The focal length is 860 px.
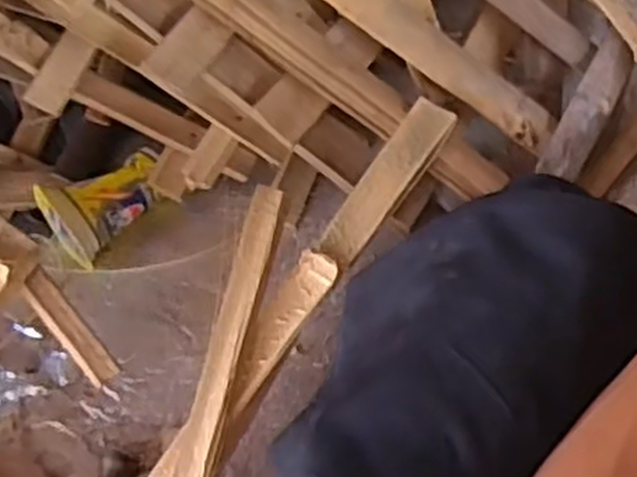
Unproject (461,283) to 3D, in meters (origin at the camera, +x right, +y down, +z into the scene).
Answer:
(0.073, 0.022, 0.423)

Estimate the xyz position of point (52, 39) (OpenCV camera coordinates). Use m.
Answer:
(-0.183, -0.143, 0.637)

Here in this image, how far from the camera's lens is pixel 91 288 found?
2.213 feet

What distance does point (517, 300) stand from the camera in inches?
15.97

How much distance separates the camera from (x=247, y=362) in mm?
566

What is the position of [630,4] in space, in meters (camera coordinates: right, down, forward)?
(0.245, -0.182, 0.630)

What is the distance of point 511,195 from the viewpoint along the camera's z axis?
45.0 centimetres

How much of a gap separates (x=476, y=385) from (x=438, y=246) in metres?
0.102

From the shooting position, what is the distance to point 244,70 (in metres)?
0.596

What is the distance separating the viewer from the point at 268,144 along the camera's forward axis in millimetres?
630

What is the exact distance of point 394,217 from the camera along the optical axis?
23.21 inches

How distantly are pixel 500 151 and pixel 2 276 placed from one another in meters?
0.362

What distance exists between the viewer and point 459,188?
599mm

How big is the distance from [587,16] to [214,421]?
42.1 centimetres

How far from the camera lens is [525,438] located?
38.3cm
